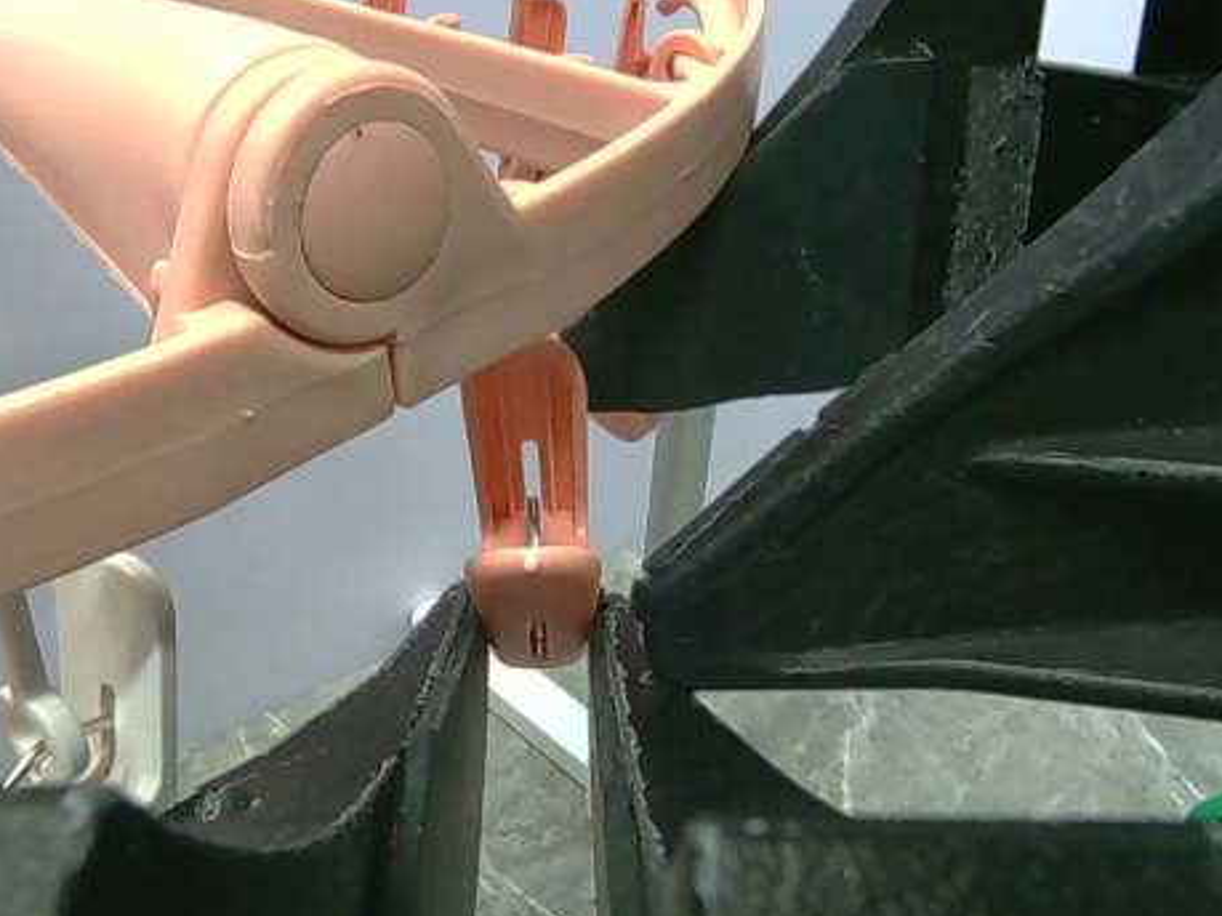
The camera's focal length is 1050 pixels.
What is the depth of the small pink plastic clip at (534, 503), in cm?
13.9
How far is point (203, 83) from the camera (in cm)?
8.5
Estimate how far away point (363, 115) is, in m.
0.08
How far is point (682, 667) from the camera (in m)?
0.10
